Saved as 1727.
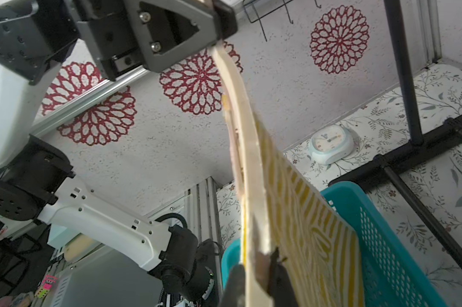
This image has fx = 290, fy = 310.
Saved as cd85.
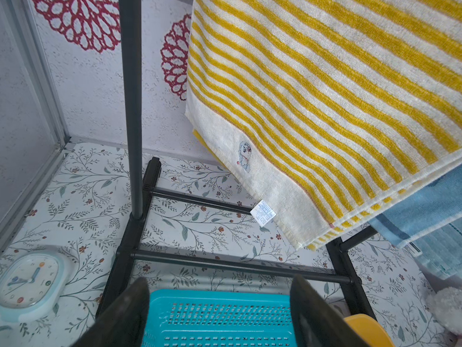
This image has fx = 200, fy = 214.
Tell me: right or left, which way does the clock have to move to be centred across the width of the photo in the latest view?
Right.
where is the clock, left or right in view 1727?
Right.
